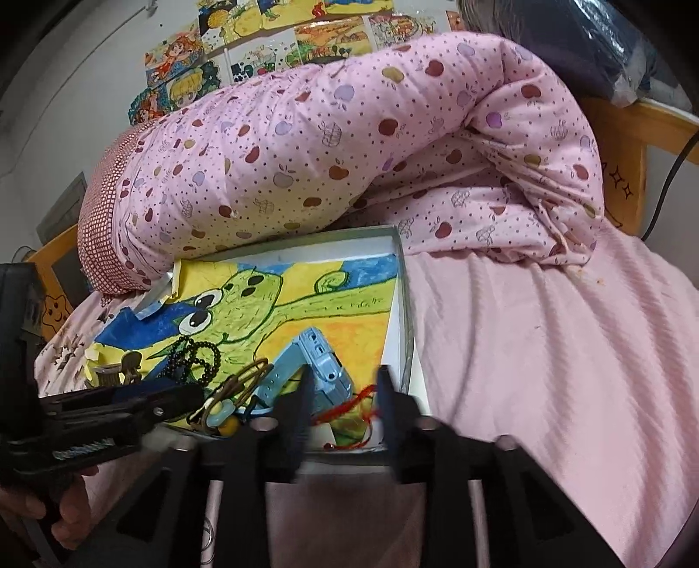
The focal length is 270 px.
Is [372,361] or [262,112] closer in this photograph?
[372,361]

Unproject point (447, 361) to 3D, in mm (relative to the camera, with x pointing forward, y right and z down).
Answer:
(174, 71, 40)

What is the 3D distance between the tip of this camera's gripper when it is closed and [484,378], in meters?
0.092

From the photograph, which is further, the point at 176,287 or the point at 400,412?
the point at 176,287

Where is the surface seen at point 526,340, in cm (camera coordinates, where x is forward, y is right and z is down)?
(16.2, 13.2, 2.6)

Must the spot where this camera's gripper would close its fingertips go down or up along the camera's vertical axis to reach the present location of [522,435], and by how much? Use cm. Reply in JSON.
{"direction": "down", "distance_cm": 3.6}

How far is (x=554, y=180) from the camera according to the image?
0.180 metres

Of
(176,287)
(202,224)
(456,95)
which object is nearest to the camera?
(456,95)

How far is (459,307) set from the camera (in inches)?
8.36

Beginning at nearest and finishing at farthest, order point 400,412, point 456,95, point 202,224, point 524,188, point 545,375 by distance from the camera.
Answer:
point 400,412 < point 545,375 < point 456,95 < point 524,188 < point 202,224

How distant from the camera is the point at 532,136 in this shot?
0.170m

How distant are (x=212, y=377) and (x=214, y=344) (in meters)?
0.042

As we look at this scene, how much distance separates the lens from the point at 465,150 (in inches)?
10.05

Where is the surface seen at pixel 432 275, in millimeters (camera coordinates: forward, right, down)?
(257, 87, -29)

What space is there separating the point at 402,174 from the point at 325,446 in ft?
0.977

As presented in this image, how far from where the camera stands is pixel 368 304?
9.74 inches

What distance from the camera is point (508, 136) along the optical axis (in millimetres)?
187

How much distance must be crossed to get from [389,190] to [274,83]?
0.755 feet

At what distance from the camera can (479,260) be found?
246 millimetres

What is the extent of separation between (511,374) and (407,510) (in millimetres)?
104

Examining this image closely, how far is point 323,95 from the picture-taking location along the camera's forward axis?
19.2cm

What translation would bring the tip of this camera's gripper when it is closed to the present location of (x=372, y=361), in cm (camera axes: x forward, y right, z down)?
(6.5, 1.9, 0.6)

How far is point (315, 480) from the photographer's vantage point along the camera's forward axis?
0.433ft

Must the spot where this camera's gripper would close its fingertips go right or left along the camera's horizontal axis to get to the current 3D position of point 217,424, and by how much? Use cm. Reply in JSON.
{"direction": "left", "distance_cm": 7.8}

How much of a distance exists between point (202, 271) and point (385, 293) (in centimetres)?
27.3

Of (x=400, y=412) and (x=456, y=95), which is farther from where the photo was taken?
(x=456, y=95)

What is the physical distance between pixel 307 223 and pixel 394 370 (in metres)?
0.203
